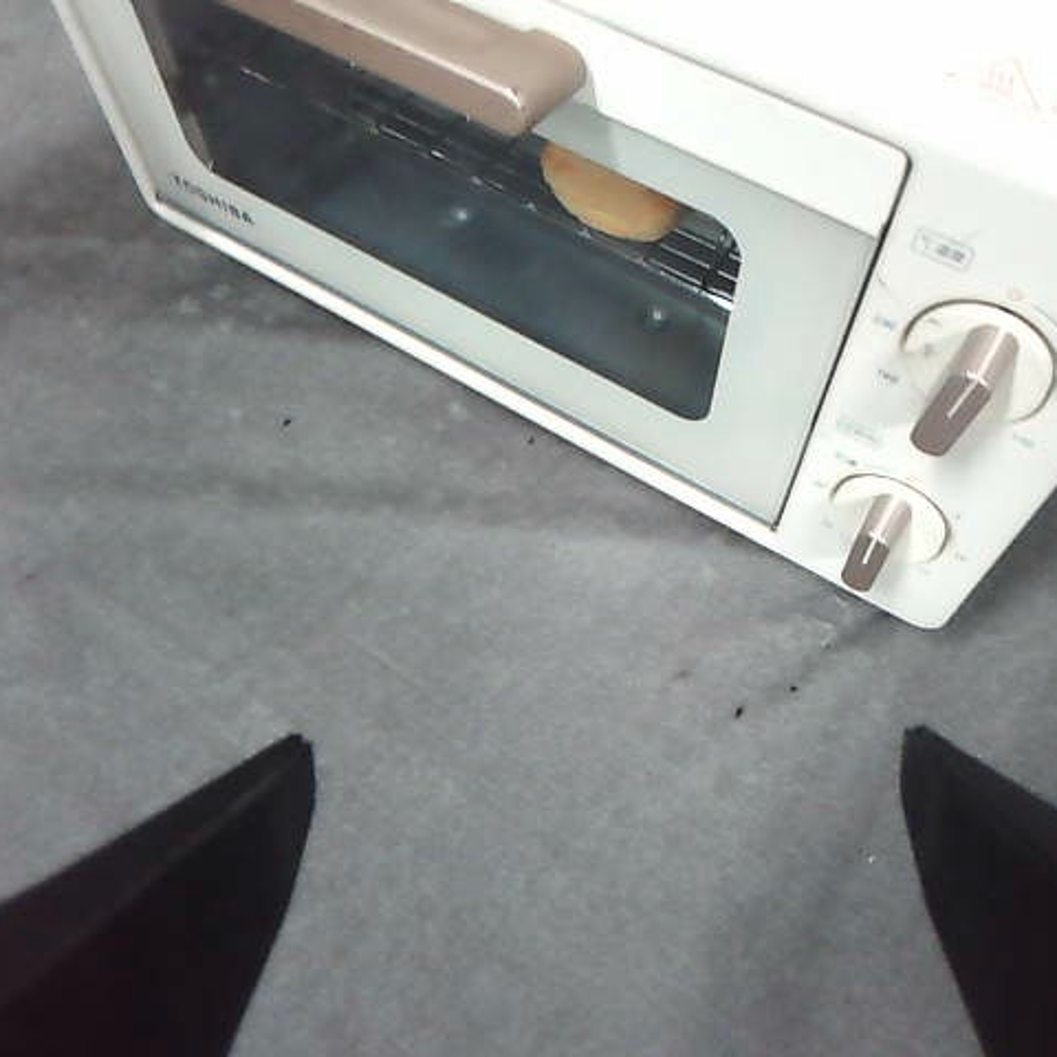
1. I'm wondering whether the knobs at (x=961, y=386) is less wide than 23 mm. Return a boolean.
False
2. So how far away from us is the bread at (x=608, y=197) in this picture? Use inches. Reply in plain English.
The bread at (x=608, y=197) sits 12.0 in from the camera.
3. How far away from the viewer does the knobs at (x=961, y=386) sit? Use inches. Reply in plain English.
The knobs at (x=961, y=386) sits 8.9 in from the camera.
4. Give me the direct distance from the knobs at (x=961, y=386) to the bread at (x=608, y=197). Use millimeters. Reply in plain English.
As the crow flies, the knobs at (x=961, y=386) to the bread at (x=608, y=197) is 131 mm.
